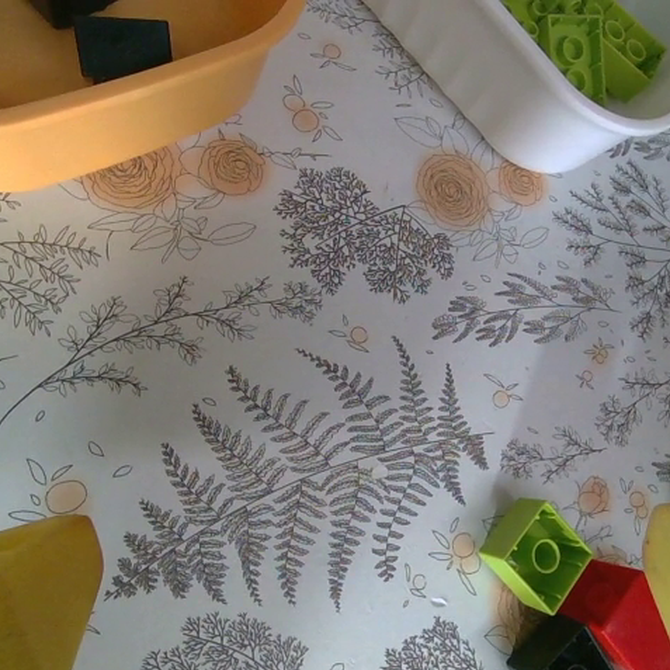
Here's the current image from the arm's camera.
The gap from the gripper tips to the red plastic lego brick at (610, 600) is around 6.9 inches.
The hand-frame displacement from the fingertips to the shallow white plastic tub at (469, 42) is 1.8 inches to the right, 3.3 inches up and 7.8 inches forward.
